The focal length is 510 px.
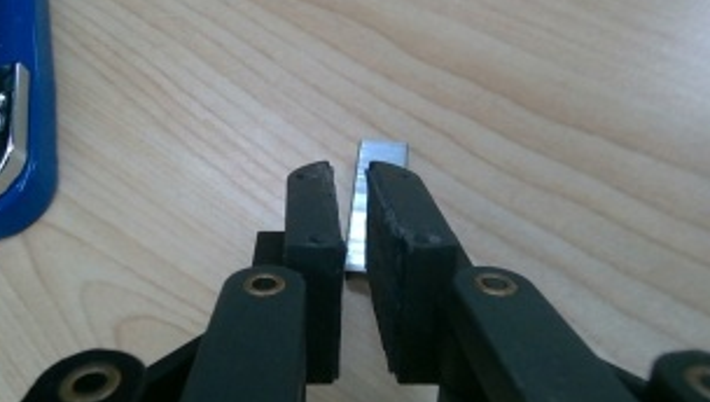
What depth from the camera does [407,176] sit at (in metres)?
0.10

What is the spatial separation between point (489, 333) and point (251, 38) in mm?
133

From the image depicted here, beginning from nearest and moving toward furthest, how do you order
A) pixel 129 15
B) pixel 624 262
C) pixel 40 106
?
1. pixel 624 262
2. pixel 40 106
3. pixel 129 15

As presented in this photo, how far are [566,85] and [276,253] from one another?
105 millimetres

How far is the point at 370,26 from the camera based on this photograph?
163mm

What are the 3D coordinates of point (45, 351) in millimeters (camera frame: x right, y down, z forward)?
(-76, 37, 119)

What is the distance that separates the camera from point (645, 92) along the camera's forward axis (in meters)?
0.14

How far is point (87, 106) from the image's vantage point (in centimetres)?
15.5

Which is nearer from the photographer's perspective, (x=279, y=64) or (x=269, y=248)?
(x=269, y=248)

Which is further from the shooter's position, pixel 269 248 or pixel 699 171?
pixel 699 171

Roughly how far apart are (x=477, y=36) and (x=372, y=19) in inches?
1.32

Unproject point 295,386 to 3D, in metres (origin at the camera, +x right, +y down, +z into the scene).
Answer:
(-0.006, 0.020, 0.054)

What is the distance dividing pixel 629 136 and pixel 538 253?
0.141ft

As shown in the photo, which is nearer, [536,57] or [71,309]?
[71,309]

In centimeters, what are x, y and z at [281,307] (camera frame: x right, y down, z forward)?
(-1.0, 1.4, 6.6)

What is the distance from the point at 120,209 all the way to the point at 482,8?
12.7 cm

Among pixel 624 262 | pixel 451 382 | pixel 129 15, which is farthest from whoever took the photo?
pixel 129 15

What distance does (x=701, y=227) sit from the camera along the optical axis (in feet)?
0.41

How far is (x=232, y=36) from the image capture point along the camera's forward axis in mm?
165

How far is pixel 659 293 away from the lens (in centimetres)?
11.9

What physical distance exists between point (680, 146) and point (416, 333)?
9.9 cm

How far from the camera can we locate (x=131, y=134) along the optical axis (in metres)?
0.15

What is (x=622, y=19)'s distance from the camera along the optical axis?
15.7 centimetres
